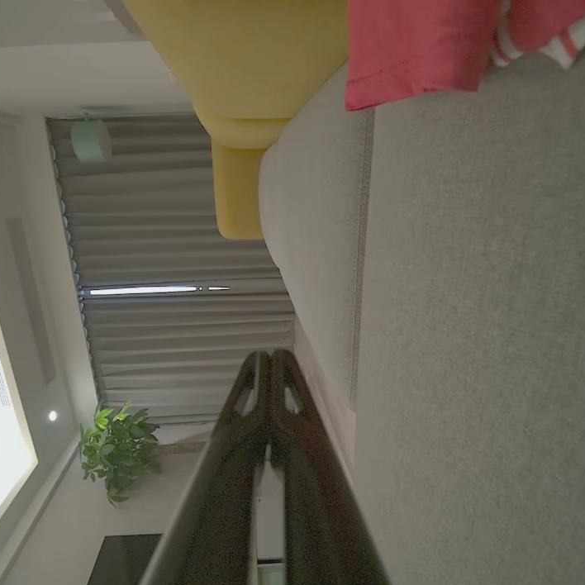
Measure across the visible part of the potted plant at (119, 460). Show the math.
Actual size ≈ 71.1 cm
Edge pixels: (117, 414), (122, 500)
Size in pixels = √((122 − 117)² + (500 − 414)²) = 86 px
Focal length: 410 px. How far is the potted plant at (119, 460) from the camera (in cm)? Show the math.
Depth = focal length × actual size ÷ size in pixels = 410 × 71.1 ÷ 86 = 339.0 cm
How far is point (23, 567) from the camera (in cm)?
276.3
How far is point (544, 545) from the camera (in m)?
0.153
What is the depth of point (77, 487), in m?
3.464
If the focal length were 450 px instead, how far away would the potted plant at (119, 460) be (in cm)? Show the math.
Depth = focal length × actual size ÷ size in pixels = 450 × 71.1 ÷ 86 = 372.0 cm
